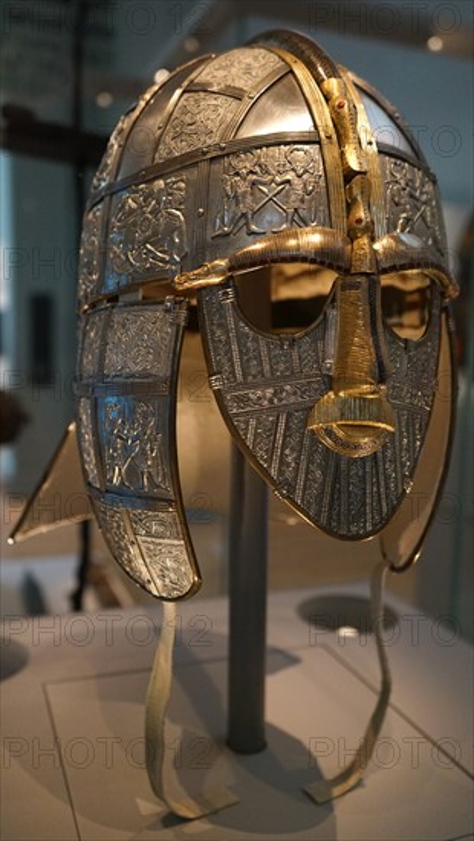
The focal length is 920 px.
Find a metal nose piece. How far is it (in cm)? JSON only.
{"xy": [357, 375], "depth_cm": 42.3}
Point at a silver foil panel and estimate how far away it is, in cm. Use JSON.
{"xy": [135, 439], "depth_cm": 46.0}
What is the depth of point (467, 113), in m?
0.618
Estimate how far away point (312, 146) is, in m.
0.436
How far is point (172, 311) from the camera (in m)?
0.445
